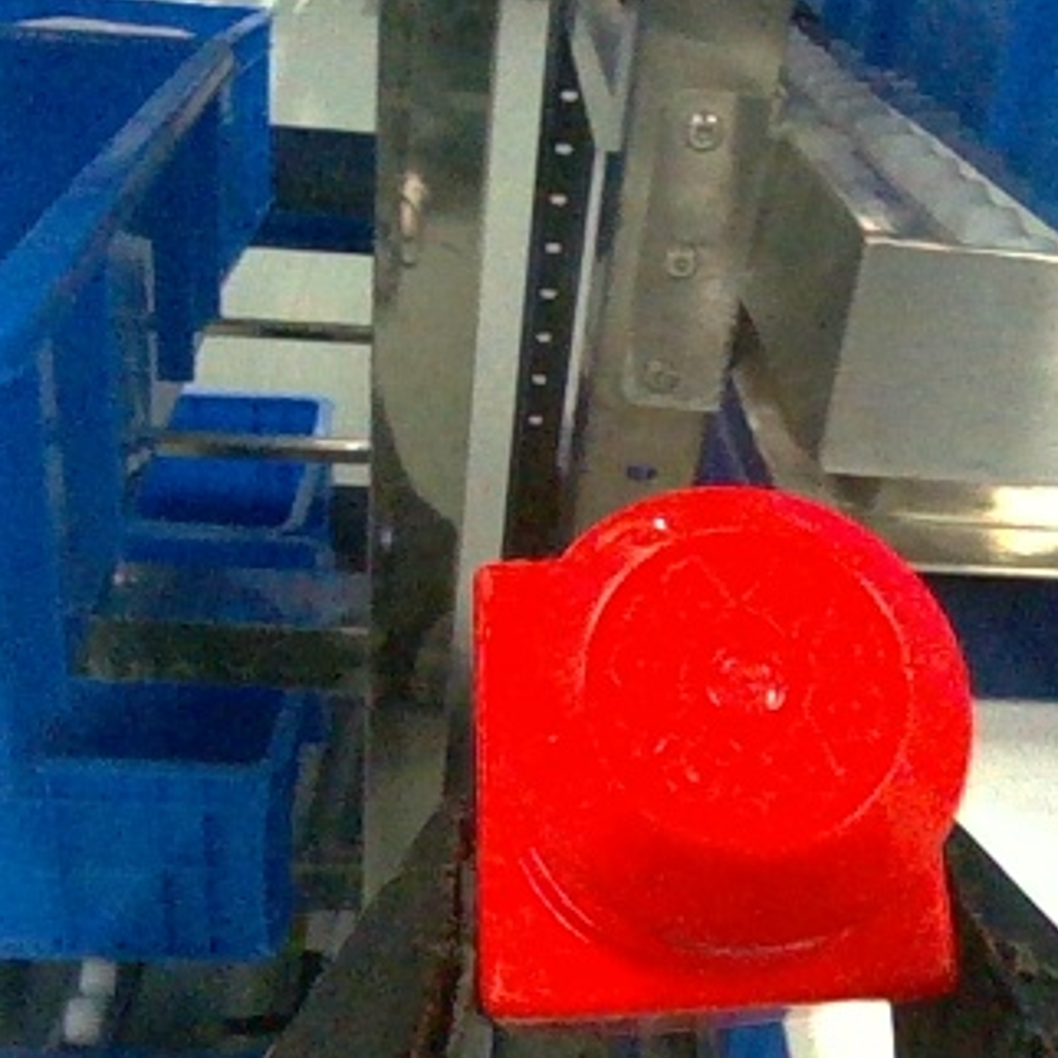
How wide is the red block @ (721,763), for grasping purposes? 30 millimetres
